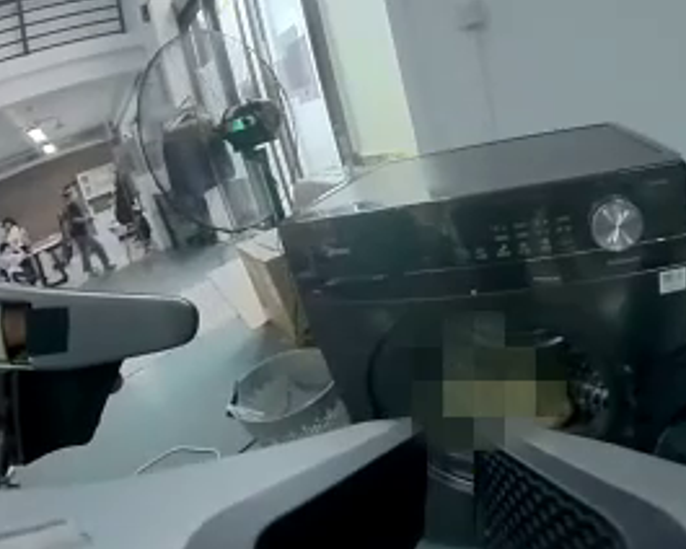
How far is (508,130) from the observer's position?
1148 millimetres

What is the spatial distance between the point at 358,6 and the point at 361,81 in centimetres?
41.7

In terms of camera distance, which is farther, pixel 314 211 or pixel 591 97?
pixel 591 97

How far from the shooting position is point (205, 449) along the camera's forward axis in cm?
144.8

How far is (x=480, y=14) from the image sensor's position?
1040 millimetres

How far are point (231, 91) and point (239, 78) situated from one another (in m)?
0.216

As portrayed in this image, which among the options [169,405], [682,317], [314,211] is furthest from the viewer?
[169,405]

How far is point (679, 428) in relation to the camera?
340 millimetres

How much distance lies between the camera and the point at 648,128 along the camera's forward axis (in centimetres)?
78.5

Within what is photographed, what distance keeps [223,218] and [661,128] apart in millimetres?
3819

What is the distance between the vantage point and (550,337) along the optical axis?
490 millimetres

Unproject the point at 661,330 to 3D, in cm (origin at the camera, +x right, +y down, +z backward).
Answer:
(41.7, 8.6, -41.1)

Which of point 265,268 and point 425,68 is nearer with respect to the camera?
point 425,68

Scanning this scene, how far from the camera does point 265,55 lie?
2740 millimetres

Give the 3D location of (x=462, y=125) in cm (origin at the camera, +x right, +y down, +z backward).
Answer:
(40.9, -53.5, -129.0)

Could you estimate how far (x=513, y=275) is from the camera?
0.459 meters

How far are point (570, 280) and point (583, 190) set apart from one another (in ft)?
0.390

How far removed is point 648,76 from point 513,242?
0.787 metres

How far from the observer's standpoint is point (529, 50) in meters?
0.969

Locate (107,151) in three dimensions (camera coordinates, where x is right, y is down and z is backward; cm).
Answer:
(-278.5, -133.8, -434.5)

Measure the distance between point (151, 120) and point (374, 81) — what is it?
10.096 ft

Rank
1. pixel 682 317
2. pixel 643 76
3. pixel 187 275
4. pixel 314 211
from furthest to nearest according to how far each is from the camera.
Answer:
pixel 187 275 > pixel 643 76 > pixel 314 211 > pixel 682 317

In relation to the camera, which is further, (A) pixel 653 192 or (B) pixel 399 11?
(B) pixel 399 11
